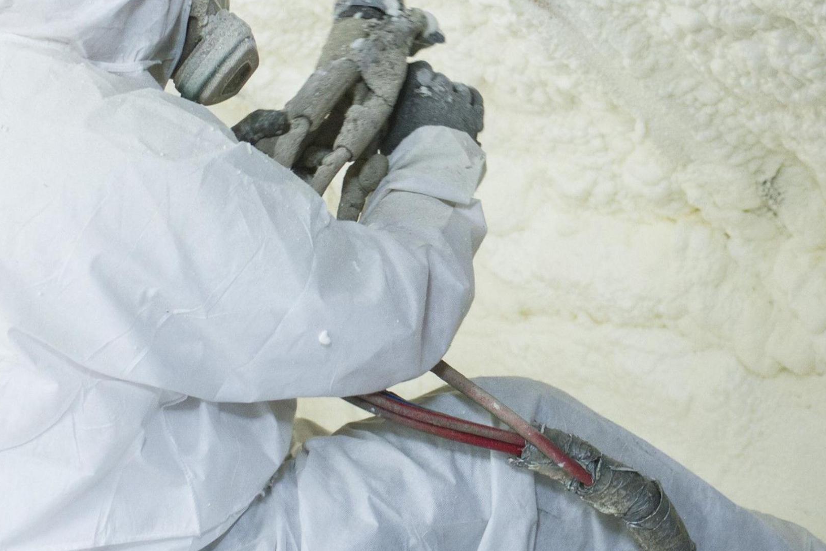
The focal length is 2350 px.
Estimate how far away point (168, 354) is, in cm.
171.2
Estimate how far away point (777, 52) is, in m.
2.521
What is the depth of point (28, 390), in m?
1.694
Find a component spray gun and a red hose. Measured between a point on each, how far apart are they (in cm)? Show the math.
Component spray gun: at (348, 92), depth ~ 197.3 cm
Red hose: at (470, 429), depth ~ 188.0 cm
Difference across the image ~ 29.7 cm
Depth difference = 197.3 - 188.0 = 9.3 cm
Distance = sqrt(difference across the image**2 + depth difference**2) = sqrt(29.7**2 + 9.3**2) = 31.1 cm
